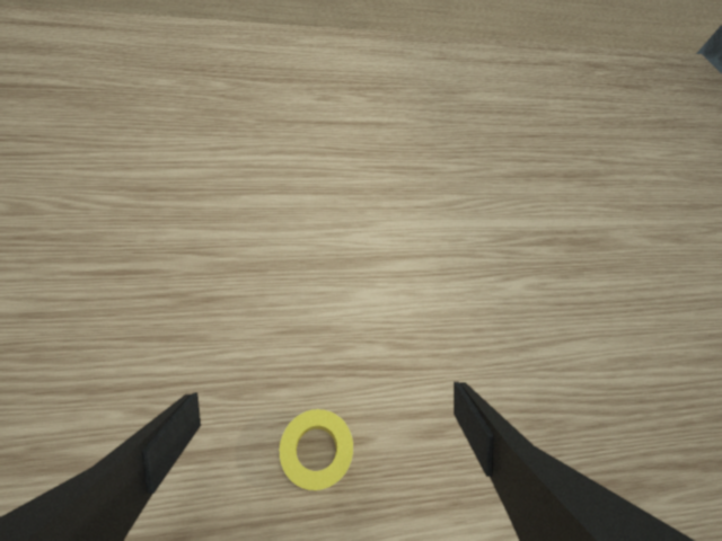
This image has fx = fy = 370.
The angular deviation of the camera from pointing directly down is 32 degrees.
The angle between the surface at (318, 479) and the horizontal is 0 degrees.
